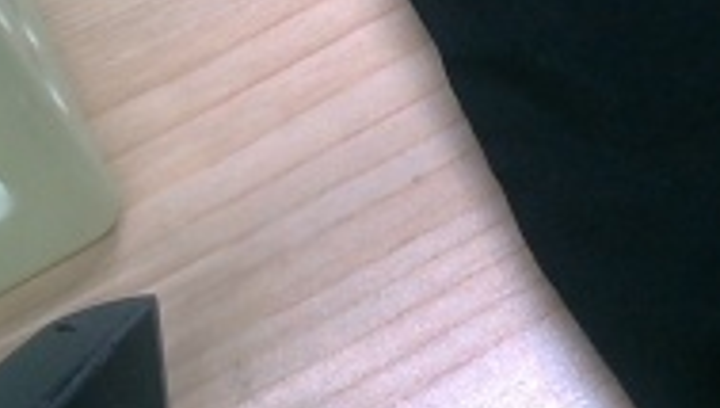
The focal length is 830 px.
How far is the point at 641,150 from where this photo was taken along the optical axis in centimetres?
10.5

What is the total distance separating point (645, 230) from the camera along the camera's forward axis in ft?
0.325

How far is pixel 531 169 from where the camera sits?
11.1 cm

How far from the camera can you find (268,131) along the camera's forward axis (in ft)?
0.468

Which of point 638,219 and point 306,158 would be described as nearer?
point 638,219

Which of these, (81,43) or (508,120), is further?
(81,43)

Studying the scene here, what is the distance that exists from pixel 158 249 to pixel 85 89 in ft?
0.131

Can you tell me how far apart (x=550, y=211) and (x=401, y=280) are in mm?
27

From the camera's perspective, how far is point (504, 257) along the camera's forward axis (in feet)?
0.397

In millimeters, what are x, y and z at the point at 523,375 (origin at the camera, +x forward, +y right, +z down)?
(111, 23, 24)

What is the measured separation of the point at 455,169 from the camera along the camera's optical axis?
13.1 cm

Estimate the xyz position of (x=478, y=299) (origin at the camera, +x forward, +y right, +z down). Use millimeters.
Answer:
(118, 17, 14)

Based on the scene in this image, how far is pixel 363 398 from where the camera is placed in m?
0.114

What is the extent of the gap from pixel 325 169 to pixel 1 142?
0.048 metres

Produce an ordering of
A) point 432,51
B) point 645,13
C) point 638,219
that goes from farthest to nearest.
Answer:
point 432,51
point 645,13
point 638,219

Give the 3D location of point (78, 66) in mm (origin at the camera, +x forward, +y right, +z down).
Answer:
(160, -52, -25)

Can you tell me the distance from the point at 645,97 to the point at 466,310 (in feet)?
0.126

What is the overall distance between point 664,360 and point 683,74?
4.3 centimetres

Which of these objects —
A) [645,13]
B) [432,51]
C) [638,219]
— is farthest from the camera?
[432,51]

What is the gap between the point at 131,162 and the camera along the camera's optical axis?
14.5cm

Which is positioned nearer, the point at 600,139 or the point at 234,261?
the point at 600,139

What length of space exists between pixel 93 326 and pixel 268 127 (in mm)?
65

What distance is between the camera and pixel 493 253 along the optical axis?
0.401ft
